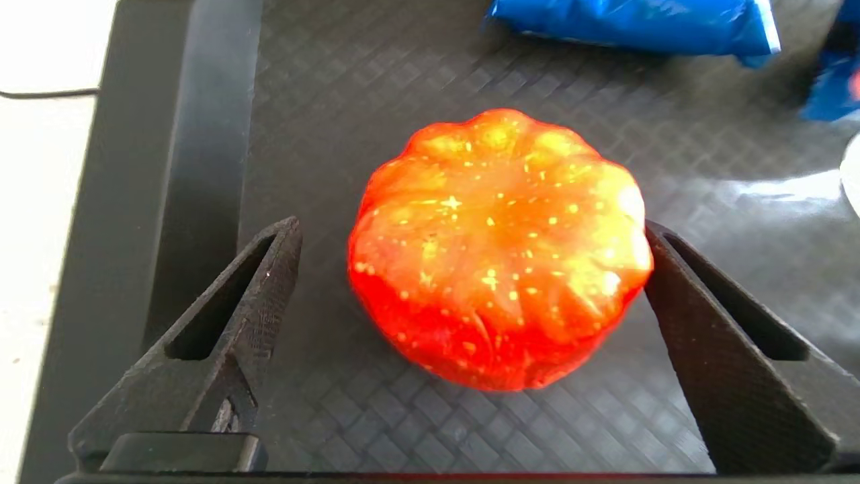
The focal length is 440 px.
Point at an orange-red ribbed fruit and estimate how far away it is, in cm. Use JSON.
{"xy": [501, 249], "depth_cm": 10.0}
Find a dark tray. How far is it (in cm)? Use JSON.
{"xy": [377, 88], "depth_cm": 17.5}
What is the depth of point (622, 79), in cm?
18.5
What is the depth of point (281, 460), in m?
0.14
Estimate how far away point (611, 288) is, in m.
0.10
